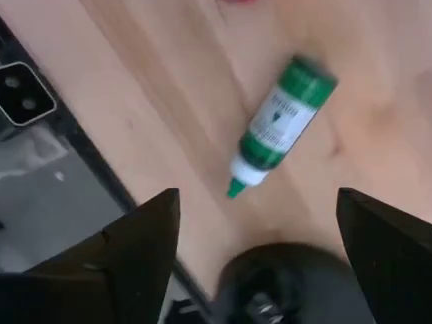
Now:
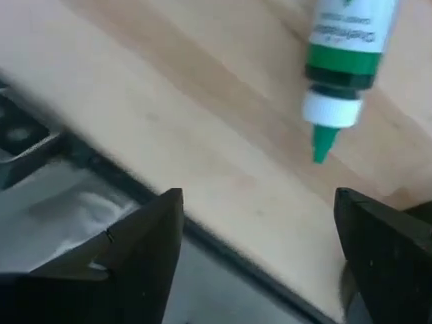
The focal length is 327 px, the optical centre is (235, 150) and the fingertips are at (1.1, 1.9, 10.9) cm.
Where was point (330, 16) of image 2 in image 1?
[264, 121]
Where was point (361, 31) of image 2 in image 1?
[277, 138]
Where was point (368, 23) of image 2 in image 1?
[282, 135]
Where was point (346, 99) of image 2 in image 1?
[258, 170]
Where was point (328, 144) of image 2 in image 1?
[238, 191]
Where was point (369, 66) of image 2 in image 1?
[275, 159]
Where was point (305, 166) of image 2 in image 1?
[222, 195]
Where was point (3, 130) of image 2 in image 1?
[18, 98]
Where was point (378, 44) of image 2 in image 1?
[285, 149]
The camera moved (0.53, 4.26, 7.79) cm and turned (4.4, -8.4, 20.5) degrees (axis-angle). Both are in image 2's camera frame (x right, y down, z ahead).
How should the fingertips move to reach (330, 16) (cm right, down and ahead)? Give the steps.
In image 1: (264, 121)
Lens distortion: small
With the camera's turn undone = (264, 121) rotated by (-4.4, 8.4, -20.5) degrees = (304, 128)
Parallax in y = 128 − 16 = 112 px
Pixels from centre = 128 − 150 = -22 px
Depth = (focal length × move down − pixels from centre × move ahead) / parallax = (327 × 4.26 − (-22) × 7.79) / 112 = (1393.02 − (-171.38)) / 112 = 1564.4 / 112 = 14.0 cm
Right of the camera = (x − centre x) × depth / focal length = (330 − 235) × 14.0 / 327 = 4.1 cm
Down from the camera = (y − centre y) × depth / focal length = (16 − 150) × 14.0 / 327 = -5.7 cm
Offset = (right, down, depth) − fingertips = (4.1, -5.7, 14.0) − (1.1, 1.9, 10.9) = (3.0, -7.6, 3.1) cm
Would closing now pinch that exact spot? no
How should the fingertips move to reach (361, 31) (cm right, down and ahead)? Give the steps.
In image 1: (277, 138)
Lens distortion: small
With the camera's turn undone = (277, 138) rotated by (-4.4, 8.4, -20.5) degrees = (323, 140)
Parallax in y = 140 − 31 = 109 px
Pixels from centre = 140 − 150 = -10 px
Depth = (focal length × move down − pixels from centre × move ahead) / parallax = (327 × 4.26 − (-10) × 7.79) / 109 = (1393.02 − (-77.9)) / 109 = 1470.92 / 109 = 13.5 cm
Right of the camera = (x − centre x) × depth / focal length = (361 − 235) × 13.5 / 327 = 5.2 cm
Down from the camera = (y − centre y) × depth / focal length = (31 − 150) × 13.5 / 327 = -4.9 cm
Offset = (right, down, depth) − fingertips = (5.2, -4.9, 13.5) − (1.1, 1.9, 10.9) = (4.1, -6.8, 2.6) cm
Would closing now pinch that exact spot? no
